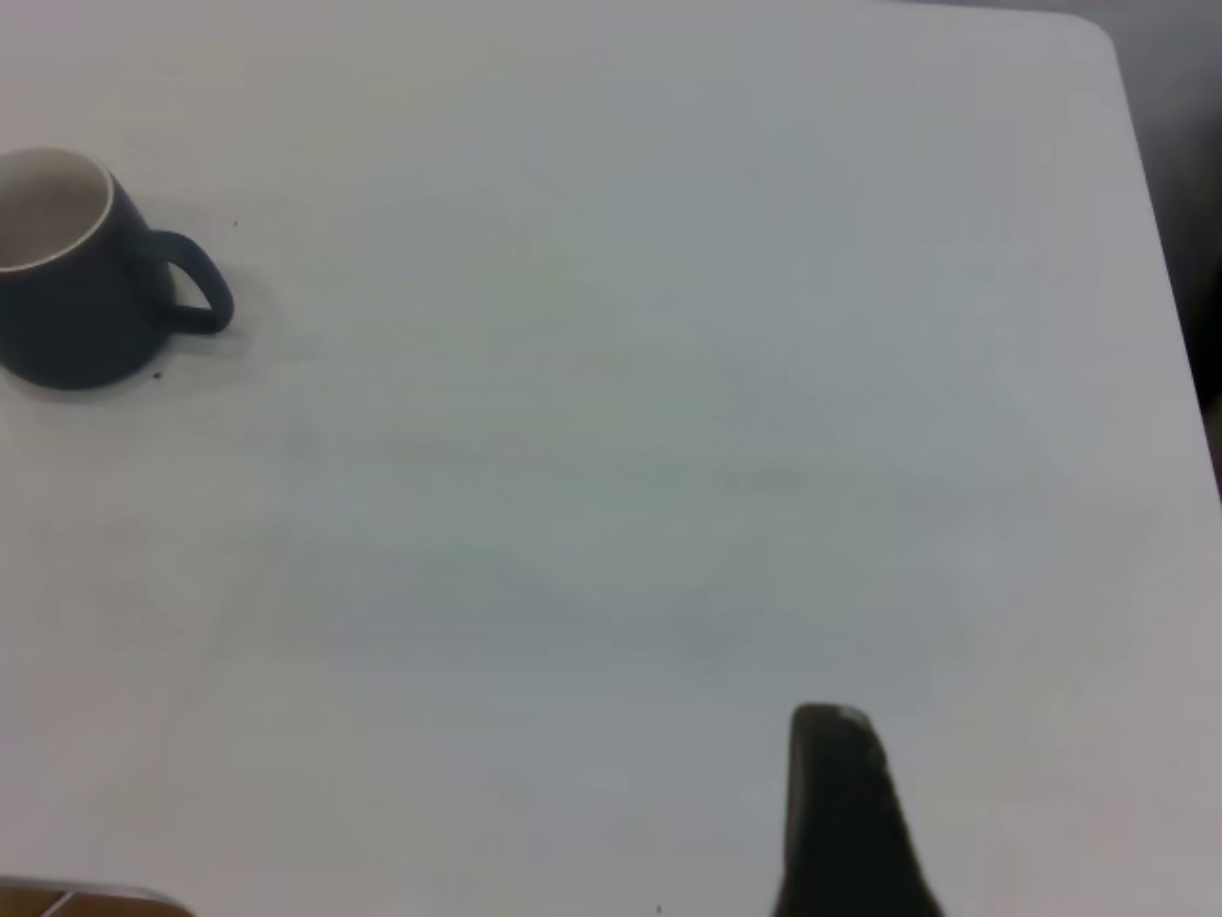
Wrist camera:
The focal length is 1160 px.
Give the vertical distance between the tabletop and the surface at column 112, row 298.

It's 56 millimeters up.

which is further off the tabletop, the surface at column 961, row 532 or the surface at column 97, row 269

It's the surface at column 97, row 269.

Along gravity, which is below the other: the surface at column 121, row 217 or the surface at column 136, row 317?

It's the surface at column 136, row 317.

